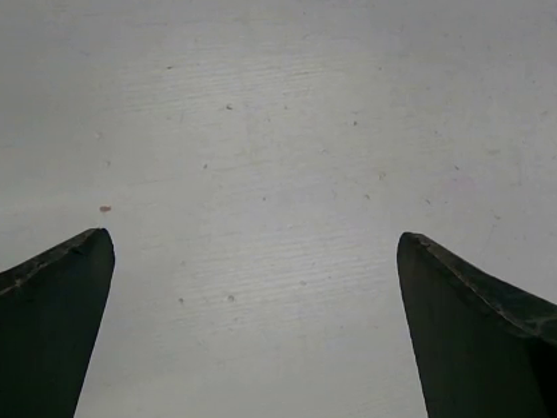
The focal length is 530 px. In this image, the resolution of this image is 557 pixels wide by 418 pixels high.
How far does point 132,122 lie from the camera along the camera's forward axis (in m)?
0.337

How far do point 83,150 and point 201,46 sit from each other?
10.3 centimetres

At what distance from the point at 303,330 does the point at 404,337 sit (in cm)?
8.5

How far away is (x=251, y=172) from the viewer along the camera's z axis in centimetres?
36.4

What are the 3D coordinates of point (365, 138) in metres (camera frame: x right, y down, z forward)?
(0.064, -0.053, 0.388)

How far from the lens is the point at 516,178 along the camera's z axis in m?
0.433

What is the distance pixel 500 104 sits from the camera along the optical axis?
422mm

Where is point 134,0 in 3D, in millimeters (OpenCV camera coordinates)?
(-93, -135, 331)

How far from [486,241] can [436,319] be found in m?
0.340

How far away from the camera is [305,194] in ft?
1.239

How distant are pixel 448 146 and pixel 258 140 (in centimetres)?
15.4

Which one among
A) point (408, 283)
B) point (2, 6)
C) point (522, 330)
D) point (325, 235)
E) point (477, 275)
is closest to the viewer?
point (522, 330)

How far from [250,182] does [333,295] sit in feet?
0.346

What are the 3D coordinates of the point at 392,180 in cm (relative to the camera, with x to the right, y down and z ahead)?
(8.6, -2.1, 39.8)

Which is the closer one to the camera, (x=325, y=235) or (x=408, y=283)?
(x=408, y=283)

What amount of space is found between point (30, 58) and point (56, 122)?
0.137 feet

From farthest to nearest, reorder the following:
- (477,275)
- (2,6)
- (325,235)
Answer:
(325,235)
(2,6)
(477,275)

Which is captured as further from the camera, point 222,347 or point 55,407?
point 222,347

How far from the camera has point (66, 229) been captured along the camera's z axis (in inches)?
12.87

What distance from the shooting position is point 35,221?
0.321 metres

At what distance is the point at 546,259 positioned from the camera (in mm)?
451

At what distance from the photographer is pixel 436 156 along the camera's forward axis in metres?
0.408

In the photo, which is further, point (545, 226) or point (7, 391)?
point (545, 226)
